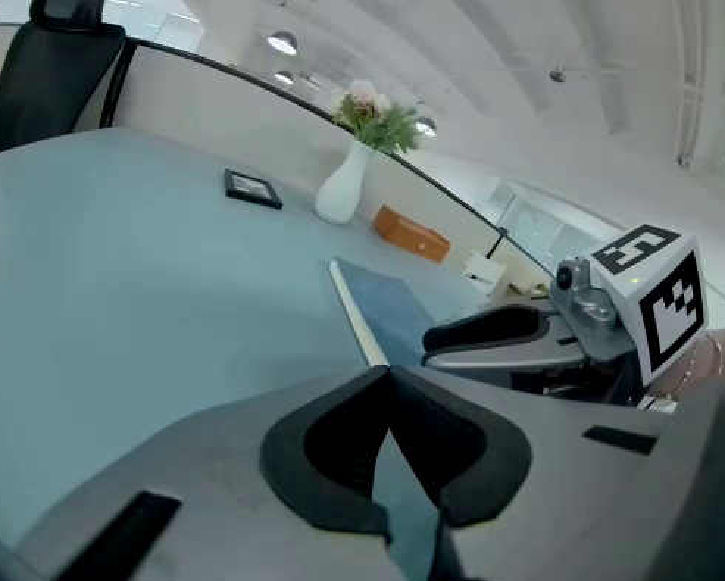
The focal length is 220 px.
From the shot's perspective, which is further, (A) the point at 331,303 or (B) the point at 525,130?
(B) the point at 525,130

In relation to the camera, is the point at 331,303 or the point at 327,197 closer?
the point at 331,303

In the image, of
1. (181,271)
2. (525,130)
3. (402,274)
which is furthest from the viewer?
(525,130)

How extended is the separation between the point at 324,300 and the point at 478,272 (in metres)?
0.956

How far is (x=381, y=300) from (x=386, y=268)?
169 millimetres

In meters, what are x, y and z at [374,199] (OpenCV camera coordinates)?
(0.040, -0.331, 0.762)

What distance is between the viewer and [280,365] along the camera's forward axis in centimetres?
16.8

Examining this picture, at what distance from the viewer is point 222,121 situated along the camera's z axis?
0.461 m

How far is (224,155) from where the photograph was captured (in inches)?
20.43

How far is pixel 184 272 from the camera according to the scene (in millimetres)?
184

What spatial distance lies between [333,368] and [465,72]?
505.1 centimetres

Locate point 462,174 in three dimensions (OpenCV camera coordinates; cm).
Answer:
(216.4, -250.3, 411.2)

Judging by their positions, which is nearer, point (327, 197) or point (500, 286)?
point (327, 197)

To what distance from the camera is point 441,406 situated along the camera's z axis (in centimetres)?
7.0

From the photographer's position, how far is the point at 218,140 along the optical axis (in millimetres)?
488

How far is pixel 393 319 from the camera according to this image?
0.890 feet

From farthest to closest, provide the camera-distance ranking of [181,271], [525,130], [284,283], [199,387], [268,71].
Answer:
1. [268,71]
2. [525,130]
3. [284,283]
4. [181,271]
5. [199,387]

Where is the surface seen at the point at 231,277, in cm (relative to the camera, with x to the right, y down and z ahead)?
(-13.5, -1.1, 21.5)

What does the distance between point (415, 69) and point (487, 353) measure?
5.469m

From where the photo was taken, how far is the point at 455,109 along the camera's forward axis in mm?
3689

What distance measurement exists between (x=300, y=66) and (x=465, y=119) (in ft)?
13.982

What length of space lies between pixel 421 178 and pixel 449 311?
60.0cm

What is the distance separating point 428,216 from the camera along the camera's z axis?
0.893 metres
